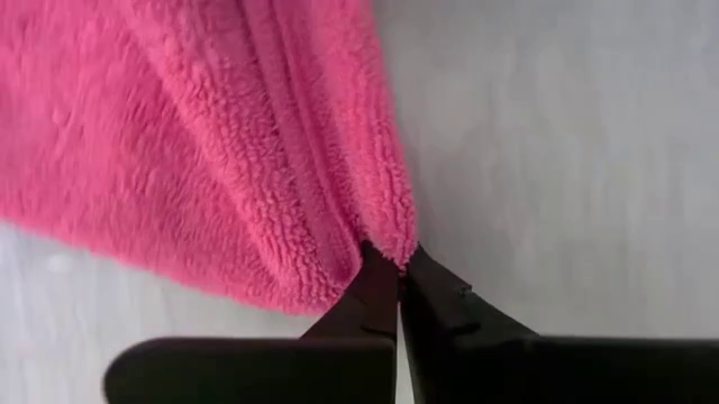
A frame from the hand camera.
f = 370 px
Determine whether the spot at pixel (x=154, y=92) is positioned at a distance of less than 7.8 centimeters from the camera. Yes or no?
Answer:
No.
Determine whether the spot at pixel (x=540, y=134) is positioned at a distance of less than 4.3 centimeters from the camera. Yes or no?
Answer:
No.
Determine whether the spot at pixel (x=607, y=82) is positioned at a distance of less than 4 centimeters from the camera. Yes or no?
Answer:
No.
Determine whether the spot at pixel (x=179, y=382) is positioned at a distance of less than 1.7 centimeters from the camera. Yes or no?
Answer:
No.
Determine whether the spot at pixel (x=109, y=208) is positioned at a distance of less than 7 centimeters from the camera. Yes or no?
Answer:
No.
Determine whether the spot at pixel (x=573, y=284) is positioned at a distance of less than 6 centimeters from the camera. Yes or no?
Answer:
No.
